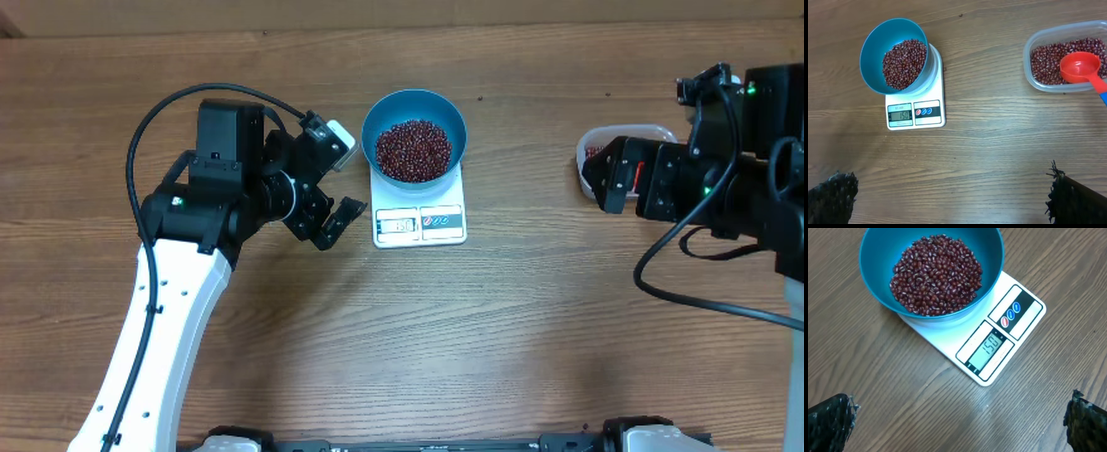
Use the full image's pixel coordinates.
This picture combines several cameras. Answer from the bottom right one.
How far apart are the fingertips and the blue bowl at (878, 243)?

25.7 centimeters

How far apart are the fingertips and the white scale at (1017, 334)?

23.8 centimeters

